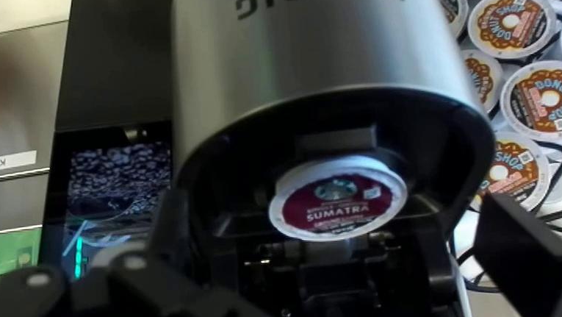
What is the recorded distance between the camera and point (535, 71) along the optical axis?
0.335 metres

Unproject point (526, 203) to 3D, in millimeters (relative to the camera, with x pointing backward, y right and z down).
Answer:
(-318, 137, 25)

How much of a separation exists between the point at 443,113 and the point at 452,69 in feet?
0.050

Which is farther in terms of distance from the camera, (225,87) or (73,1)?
(73,1)

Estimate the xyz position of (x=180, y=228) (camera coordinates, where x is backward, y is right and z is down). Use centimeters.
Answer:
(-13.3, -2.5, 1.7)

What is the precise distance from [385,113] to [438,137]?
0.031 meters

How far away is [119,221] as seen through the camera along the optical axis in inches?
10.66

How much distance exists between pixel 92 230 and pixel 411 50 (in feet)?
0.594

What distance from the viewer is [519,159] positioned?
323 millimetres

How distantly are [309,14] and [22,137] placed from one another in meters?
0.328

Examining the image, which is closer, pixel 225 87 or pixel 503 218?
pixel 503 218

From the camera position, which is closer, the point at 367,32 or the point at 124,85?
the point at 367,32

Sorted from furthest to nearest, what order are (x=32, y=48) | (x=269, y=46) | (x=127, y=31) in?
(x=32, y=48)
(x=127, y=31)
(x=269, y=46)

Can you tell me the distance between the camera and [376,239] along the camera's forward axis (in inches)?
9.87

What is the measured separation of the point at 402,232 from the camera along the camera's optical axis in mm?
254

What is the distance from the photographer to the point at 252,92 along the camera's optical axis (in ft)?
0.548

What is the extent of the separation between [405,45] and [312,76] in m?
0.033

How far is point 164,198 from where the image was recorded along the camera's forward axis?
14.6 centimetres

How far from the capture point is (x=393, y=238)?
10.02 inches

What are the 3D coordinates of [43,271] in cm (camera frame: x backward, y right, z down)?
(-10.5, -4.8, 2.3)

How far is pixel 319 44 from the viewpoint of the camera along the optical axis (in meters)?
0.169

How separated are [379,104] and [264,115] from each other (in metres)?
0.036

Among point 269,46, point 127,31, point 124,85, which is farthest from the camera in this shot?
point 127,31
